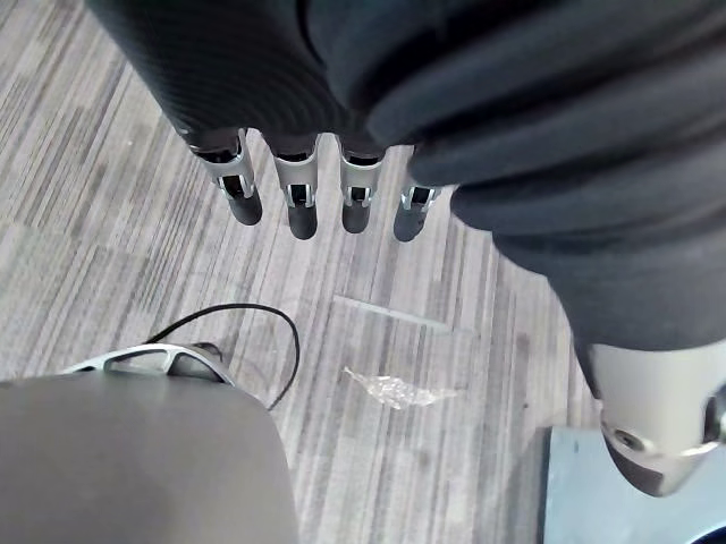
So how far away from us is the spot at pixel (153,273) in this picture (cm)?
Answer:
56.6
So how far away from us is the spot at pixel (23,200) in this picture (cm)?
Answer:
54.0
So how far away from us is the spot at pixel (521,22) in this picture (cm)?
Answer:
6.7
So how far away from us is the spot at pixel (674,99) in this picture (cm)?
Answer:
6.9
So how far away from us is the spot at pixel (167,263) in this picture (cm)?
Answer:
57.6
